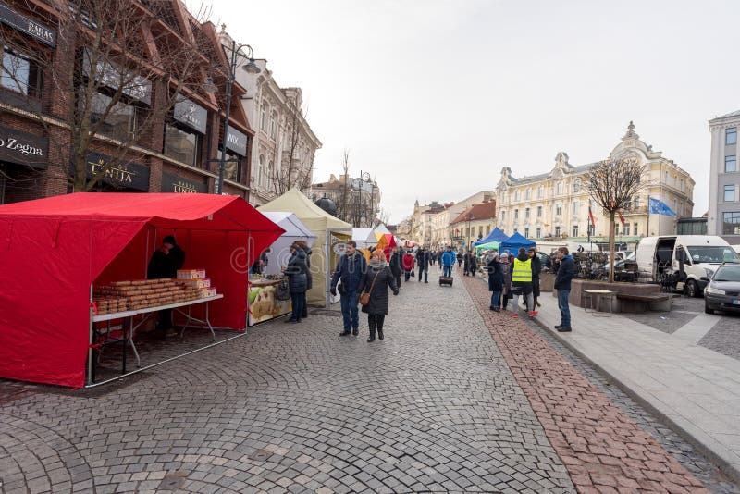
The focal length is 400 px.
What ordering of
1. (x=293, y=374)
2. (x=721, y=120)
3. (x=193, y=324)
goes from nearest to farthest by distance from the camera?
1. (x=293, y=374)
2. (x=193, y=324)
3. (x=721, y=120)

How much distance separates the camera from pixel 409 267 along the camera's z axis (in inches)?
885

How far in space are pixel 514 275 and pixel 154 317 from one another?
8964 millimetres

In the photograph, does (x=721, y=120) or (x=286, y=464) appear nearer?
(x=286, y=464)

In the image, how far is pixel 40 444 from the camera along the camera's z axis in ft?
11.7

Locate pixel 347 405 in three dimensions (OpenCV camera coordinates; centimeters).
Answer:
(-25, 178, 452)

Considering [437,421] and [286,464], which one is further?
[437,421]

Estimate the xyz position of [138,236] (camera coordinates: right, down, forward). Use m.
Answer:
(-4.68, -0.21, 8.12)

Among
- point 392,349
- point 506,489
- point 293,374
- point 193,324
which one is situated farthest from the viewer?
point 193,324

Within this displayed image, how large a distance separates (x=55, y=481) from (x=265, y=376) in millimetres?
2712

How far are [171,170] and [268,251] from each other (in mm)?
9073

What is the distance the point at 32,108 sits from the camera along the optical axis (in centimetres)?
863

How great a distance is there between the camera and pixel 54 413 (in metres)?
4.22

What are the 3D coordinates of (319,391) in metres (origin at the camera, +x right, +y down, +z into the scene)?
(-0.62, 1.78, 4.95)

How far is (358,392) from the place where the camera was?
4945 millimetres

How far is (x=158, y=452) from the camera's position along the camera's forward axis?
344cm

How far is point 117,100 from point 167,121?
1070cm

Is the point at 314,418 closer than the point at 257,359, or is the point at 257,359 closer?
the point at 314,418

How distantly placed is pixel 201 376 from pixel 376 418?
8.95ft

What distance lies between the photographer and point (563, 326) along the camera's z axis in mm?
9141

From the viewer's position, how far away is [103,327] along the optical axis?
6.84 metres

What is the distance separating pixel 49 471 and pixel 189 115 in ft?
61.3

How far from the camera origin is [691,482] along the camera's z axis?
3252mm
